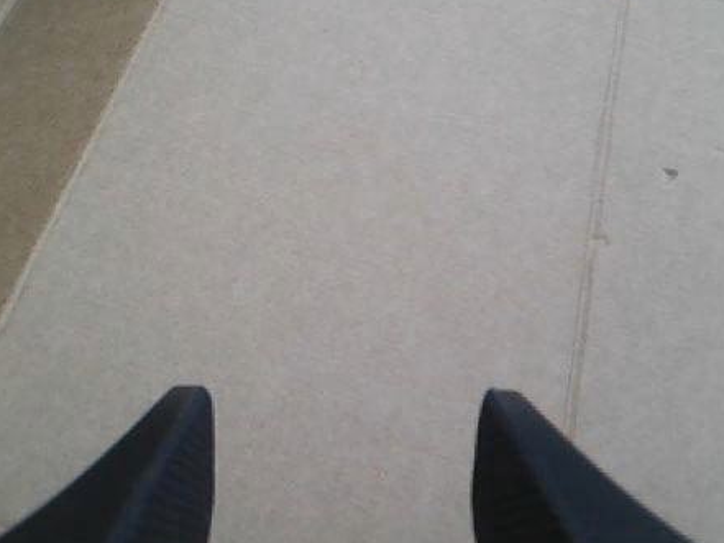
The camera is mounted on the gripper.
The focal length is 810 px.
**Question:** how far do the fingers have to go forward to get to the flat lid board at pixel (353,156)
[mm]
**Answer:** Something like 203 millimeters.

